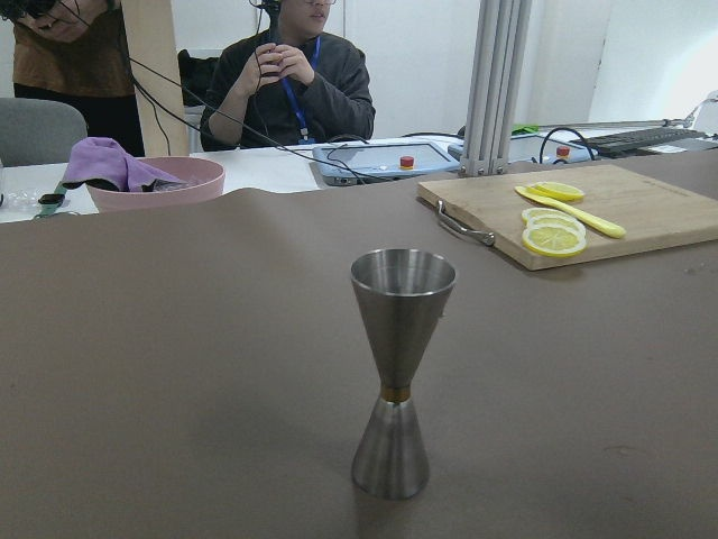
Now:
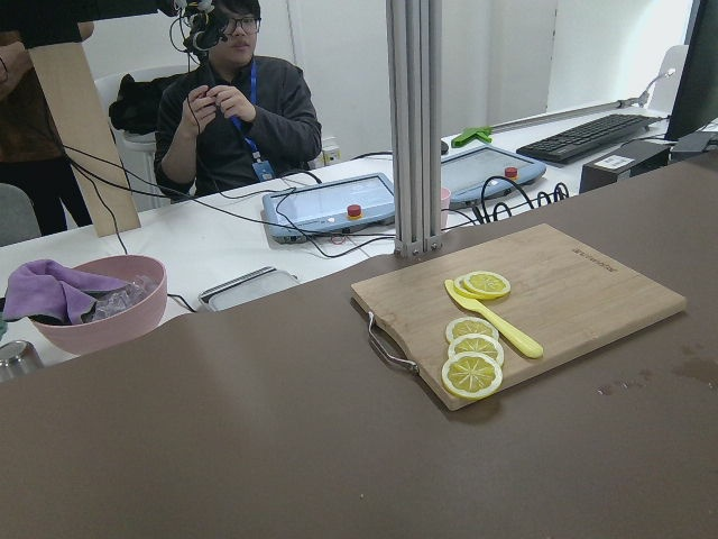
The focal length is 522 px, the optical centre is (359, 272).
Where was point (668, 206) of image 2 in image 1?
out of view
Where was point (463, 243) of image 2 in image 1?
[529, 169]
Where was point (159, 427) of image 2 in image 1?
[226, 256]
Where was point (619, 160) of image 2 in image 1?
[674, 148]
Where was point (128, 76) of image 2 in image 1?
[184, 51]
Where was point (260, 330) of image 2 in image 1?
[326, 208]
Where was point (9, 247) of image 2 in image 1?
[59, 164]
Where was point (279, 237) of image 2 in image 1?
[330, 177]
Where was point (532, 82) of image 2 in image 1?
[572, 110]
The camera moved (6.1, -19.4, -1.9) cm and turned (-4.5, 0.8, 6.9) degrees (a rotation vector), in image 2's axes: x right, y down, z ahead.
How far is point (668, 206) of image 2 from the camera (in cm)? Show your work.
Same point in image 1: out of view, so can't triangulate
Depth ≈ 84.6 cm
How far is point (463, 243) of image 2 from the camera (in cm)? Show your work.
Same point in image 1: (529, 169)
Lens distortion: small
Without the rotation = (529, 169) rotated by (4.5, -0.8, -6.9) degrees = (508, 107)
Disparity in y = 107 - 243 = -136 px
Pixels from centre = 107 - 272 = -165 px
Depth = (focal length · move down - pixels from centre · move ahead) / disparity = (522 · (-19.4) - (-165) · (-1.9)) / (-136) = (-10126.8 - 313.5) / (-136) = -10440.3 / (-136) = 76.8 cm
